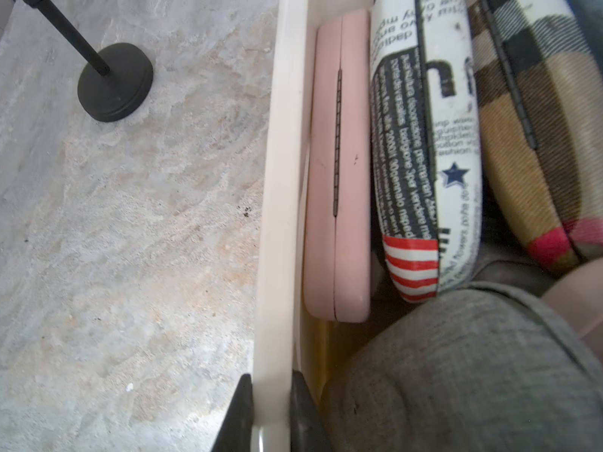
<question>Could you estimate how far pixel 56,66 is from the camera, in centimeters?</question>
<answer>38.5 cm</answer>
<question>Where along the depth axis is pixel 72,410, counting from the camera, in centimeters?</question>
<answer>24.2 cm</answer>
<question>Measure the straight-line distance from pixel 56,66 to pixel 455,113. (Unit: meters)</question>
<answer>0.582 m</answer>
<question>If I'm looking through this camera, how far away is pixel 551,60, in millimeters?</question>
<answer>118 mm</answer>
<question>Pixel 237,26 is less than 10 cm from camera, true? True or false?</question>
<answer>false</answer>
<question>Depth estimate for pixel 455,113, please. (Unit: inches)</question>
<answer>4.4 in</answer>
